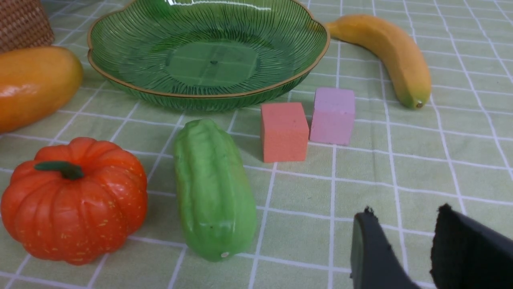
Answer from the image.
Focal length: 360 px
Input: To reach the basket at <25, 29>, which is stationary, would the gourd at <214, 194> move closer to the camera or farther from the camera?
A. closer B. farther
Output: B. farther
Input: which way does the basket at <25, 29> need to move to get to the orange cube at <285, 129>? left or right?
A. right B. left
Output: A. right
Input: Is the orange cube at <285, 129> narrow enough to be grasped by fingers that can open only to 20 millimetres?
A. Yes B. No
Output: B. No
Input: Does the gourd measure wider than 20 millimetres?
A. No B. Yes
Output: B. Yes
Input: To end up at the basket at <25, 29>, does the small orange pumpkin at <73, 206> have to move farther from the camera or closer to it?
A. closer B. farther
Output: B. farther
